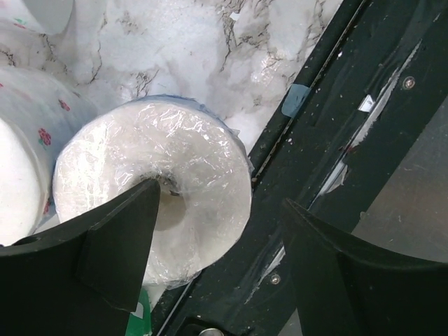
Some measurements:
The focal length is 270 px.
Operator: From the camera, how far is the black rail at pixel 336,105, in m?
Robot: Roughly 0.260 meters.
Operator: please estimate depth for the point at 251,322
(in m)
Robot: Roughly 0.319 meters.
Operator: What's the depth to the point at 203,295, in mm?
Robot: Roughly 303 millimeters.
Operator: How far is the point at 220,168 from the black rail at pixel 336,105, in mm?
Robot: Roughly 166 millimeters.
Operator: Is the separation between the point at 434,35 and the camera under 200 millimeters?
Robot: No.
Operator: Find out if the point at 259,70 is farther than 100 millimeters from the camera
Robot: Yes.
